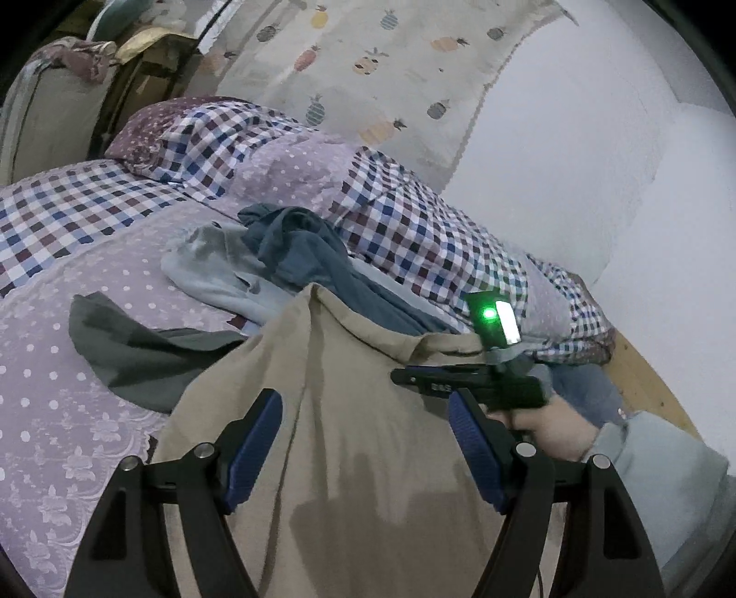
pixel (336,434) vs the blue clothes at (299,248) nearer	Pixel (336,434).
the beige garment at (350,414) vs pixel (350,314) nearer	The beige garment at (350,414).
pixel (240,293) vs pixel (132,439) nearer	Pixel (132,439).
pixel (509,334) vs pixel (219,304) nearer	Pixel (509,334).
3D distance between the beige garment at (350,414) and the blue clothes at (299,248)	24 cm.
